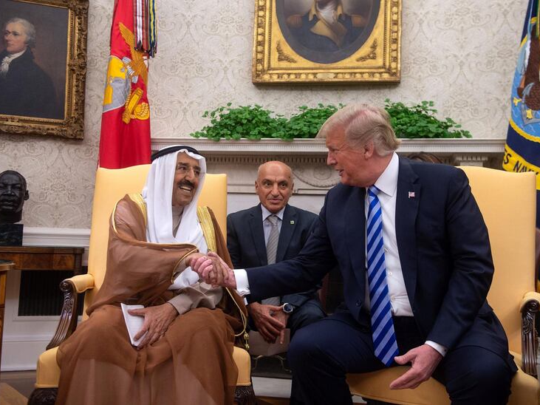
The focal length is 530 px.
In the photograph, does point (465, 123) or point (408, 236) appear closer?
point (408, 236)

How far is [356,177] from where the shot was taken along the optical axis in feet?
7.48

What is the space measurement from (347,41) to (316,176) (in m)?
1.35

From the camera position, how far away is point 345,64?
4.99 m

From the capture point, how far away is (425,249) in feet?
6.98

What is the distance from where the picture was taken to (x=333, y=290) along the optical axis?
457 cm

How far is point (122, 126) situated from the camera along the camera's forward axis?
15.3 ft

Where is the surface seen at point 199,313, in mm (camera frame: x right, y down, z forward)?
(-322, 505, 2416)

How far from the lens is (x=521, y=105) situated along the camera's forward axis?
13.3ft

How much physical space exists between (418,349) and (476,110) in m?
3.53

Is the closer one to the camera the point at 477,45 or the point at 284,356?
the point at 284,356

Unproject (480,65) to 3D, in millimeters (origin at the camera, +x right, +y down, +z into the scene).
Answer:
(1941, -1263, 4860)

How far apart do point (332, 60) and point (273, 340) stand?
9.85ft

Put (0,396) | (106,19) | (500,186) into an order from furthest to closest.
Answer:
1. (106,19)
2. (0,396)
3. (500,186)

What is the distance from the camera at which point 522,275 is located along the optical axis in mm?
2518

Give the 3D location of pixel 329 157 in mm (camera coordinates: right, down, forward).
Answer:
(261, -197, 2336)

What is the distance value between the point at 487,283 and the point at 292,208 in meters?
1.91

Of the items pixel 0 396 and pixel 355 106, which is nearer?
pixel 355 106

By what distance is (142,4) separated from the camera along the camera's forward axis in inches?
185

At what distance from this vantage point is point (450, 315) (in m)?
1.97

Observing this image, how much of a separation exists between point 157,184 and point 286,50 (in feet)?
9.14

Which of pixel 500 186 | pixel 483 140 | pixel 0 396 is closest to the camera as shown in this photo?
pixel 500 186

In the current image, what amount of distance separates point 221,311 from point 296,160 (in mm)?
2415
